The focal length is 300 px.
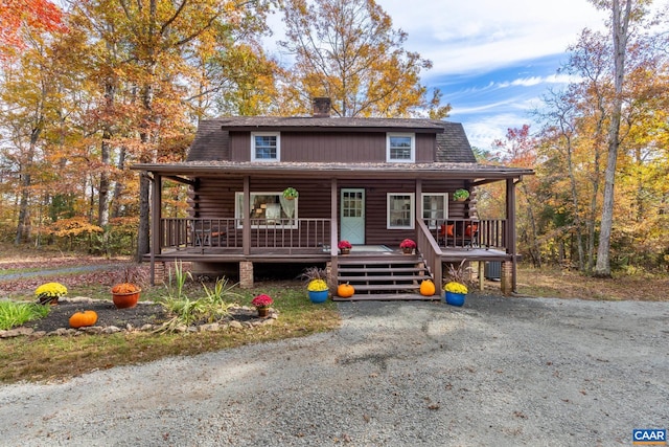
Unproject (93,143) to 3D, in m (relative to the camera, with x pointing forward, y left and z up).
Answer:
(13.84, 11.17, 3.68)

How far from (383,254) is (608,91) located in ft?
34.2

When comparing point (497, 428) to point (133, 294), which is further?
point (133, 294)

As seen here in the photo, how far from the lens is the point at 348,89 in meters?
18.4

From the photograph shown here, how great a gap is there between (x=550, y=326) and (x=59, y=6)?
18.8 m

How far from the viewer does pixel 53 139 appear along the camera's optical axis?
57.7 ft

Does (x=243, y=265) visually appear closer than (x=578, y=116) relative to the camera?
Yes

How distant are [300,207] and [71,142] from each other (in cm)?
1593

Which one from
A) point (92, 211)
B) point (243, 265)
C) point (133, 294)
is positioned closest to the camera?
point (133, 294)

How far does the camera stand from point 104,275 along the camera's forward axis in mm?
9000

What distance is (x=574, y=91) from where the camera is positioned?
12.1 meters

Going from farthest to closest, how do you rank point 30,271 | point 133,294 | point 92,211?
point 92,211 → point 30,271 → point 133,294

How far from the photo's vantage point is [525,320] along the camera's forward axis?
18.9 ft

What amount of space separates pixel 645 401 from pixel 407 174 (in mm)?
5963

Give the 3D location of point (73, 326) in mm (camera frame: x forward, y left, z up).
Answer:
(4707, 4113, -1615)

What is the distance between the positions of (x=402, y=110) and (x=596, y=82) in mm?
8999

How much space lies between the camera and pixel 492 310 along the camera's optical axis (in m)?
6.38

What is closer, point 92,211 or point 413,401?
point 413,401

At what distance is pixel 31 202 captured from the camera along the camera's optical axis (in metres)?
18.3

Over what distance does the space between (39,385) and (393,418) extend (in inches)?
150

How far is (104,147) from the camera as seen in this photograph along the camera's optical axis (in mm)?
15320

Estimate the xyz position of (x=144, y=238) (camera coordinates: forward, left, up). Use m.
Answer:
(12.21, 7.76, -0.60)

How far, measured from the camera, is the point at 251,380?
3.43 m
